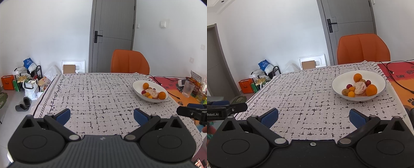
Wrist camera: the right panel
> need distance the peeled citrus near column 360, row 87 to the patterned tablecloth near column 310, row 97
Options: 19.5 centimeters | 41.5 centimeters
19.5 centimeters
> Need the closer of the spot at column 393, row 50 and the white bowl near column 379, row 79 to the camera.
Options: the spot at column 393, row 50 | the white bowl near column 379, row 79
the white bowl near column 379, row 79
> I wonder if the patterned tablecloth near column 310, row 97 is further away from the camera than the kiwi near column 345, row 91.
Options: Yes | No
Yes
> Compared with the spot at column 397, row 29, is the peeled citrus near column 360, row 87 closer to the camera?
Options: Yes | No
Yes
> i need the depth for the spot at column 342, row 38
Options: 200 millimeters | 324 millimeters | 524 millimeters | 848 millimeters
848 millimeters
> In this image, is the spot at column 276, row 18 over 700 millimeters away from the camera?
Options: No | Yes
Yes
